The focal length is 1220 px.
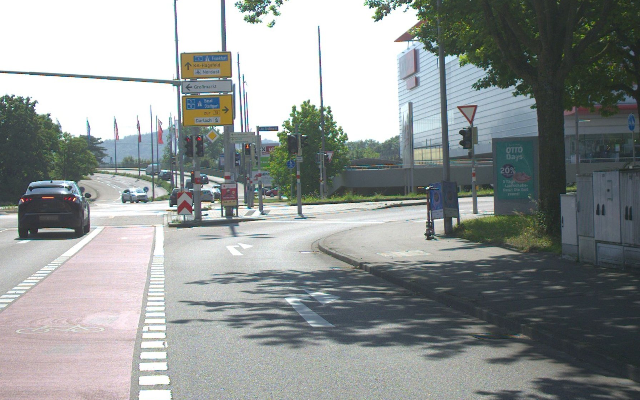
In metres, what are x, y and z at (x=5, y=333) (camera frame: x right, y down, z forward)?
(-3.21, 1.35, 12.46)

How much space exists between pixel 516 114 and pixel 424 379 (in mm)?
34501

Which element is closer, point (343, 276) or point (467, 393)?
point (467, 393)

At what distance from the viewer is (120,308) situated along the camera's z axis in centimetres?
1496

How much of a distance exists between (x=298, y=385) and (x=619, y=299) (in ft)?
20.0

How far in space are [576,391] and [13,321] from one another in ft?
23.3

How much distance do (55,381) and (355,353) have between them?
284 cm

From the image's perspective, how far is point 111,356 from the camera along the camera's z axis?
10732 millimetres

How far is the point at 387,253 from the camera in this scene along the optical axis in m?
24.6

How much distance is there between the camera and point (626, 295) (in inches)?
570

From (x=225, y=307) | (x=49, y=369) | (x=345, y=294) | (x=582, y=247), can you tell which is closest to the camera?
(x=49, y=369)

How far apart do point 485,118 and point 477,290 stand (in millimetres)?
27123

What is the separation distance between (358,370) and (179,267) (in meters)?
12.9

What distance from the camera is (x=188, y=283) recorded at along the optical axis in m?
18.9

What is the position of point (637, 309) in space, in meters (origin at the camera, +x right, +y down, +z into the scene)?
(3.38, 1.16, 12.99)

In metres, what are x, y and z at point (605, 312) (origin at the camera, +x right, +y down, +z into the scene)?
(3.05, 1.19, 13.04)

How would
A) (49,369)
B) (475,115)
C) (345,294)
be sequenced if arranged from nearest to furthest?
(49,369), (345,294), (475,115)

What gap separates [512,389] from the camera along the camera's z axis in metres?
8.96

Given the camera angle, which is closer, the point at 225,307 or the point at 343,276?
the point at 225,307

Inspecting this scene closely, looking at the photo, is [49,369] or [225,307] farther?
[225,307]

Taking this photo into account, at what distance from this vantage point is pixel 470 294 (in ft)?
51.8

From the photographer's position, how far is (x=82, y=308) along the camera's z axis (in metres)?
15.0

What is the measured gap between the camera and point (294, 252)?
26.9 metres
